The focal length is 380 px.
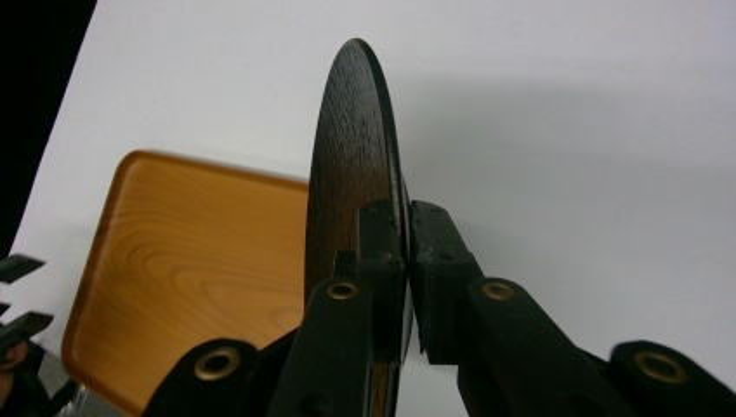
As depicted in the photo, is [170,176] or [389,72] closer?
[389,72]

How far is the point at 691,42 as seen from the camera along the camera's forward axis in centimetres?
25.4

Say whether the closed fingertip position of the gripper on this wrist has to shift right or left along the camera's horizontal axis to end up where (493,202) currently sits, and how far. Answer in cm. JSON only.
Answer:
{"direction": "right", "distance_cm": 8.8}

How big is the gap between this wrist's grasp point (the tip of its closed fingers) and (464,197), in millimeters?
195

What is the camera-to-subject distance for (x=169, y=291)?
39.3cm

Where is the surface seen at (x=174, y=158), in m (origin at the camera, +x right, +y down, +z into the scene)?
(-0.213, -0.056, 0.417)

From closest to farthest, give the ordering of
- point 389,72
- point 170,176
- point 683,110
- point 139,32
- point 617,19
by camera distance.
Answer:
point 683,110
point 617,19
point 389,72
point 170,176
point 139,32

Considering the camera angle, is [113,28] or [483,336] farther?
[113,28]

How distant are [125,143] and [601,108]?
19.99 inches

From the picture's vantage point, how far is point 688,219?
0.782ft

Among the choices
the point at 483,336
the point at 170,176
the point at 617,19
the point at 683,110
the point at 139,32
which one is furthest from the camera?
the point at 139,32

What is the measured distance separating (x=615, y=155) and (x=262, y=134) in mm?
307

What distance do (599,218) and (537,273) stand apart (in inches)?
2.22

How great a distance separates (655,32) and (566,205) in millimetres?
137

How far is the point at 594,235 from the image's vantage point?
0.257 meters

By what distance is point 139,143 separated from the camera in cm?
45.6

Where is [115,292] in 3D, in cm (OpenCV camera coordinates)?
(-28.5, 9.5, 42.4)

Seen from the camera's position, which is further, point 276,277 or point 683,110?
point 276,277

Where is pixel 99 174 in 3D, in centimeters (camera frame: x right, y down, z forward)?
(-33.8, -4.4, 47.4)

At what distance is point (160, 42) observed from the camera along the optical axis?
47.4 centimetres

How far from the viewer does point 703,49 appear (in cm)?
25.1

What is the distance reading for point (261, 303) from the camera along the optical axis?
0.346 m

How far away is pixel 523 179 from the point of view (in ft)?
0.920

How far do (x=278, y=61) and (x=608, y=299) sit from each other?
0.361 m

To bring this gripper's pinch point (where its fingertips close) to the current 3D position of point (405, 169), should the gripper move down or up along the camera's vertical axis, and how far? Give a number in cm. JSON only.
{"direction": "up", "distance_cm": 4.2}

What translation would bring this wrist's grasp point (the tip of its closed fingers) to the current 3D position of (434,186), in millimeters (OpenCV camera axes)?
(46, -26, 193)

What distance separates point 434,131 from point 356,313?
0.267 m
